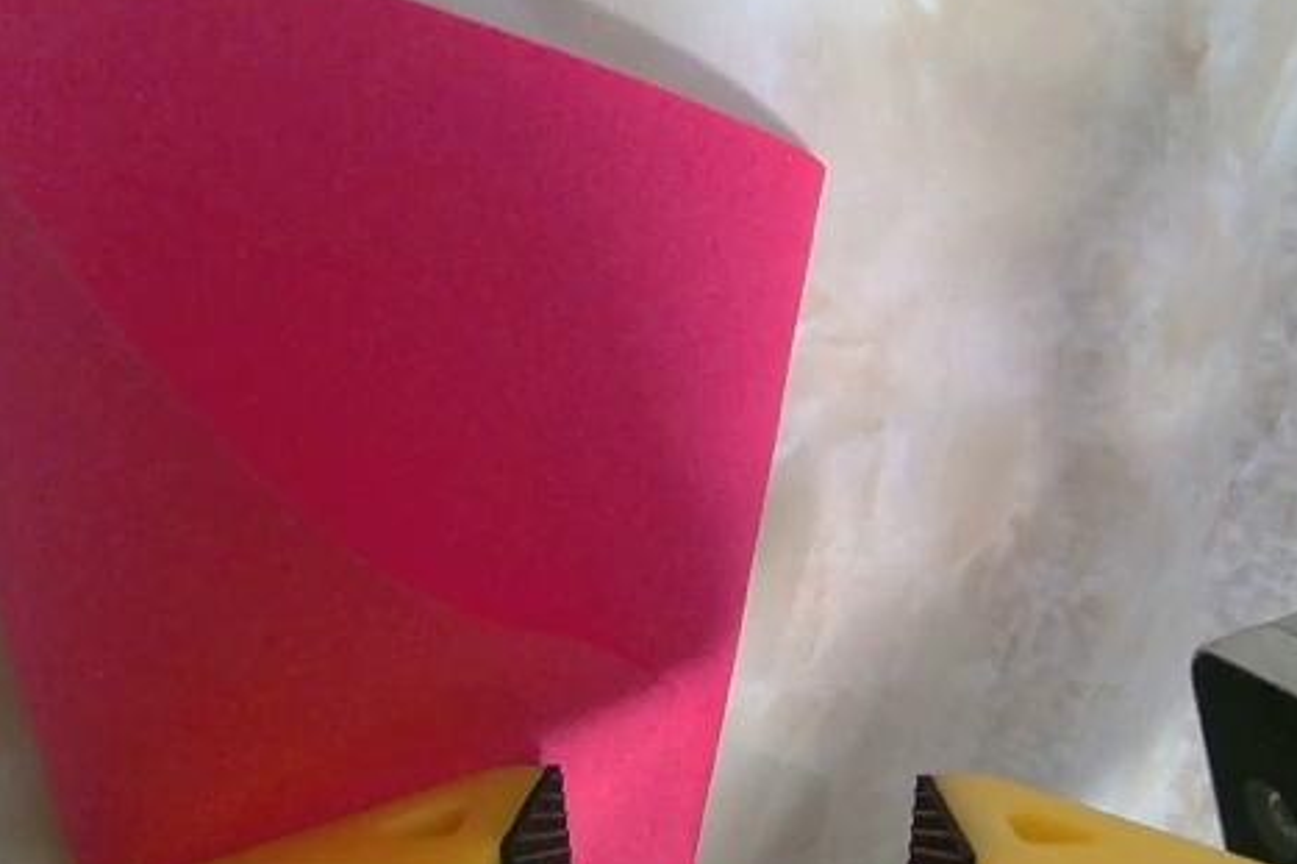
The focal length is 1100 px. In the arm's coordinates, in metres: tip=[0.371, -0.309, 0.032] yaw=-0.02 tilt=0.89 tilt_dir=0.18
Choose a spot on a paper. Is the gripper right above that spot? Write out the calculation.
Paper: at (354, 323)
Going straight down, the gripper lands at: (622, 760)
Gap right in the picture: about -0.023 m
Gap up in the picture: about 0.046 m
Picture right, in the arm's axes = (cos(yaw), sin(yaw)) = (cos(-0.02), sin(-0.02)) = (1.000, -0.020)
Picture up, in the arm's axes = (-sin(yaw), cos(yaw)) = (0.020, 1.000)
Move = gap right * picture right + gap up * picture up = -0.023 * (1.000, -0.020) + 0.046 * (0.020, 1.000) = (-0.022, 0.046) m
New position = tip + move = (0.371, -0.309) + (-0.022, 0.046) = (0.349, -0.263) m
Distance to move = sqrt((-0.022)^2 + 0.046^2) = 0.051 m
Lined up (within 0.02 m)? 0.051 >= 0.02, so no
